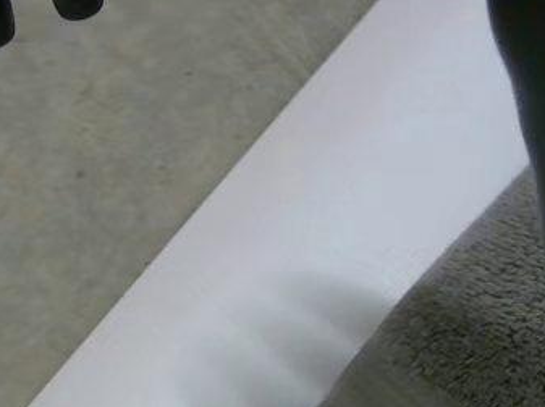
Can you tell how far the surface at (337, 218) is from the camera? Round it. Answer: Its depth is about 0.39 m.
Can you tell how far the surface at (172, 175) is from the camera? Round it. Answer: Its depth is about 0.56 m.
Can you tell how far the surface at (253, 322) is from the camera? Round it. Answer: Its depth is about 0.37 m.
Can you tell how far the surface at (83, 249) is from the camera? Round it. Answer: Its depth is about 0.53 m.
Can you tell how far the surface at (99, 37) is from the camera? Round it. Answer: Its depth is about 0.52 m.
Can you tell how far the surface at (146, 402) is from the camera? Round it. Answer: Its depth is about 0.39 m.
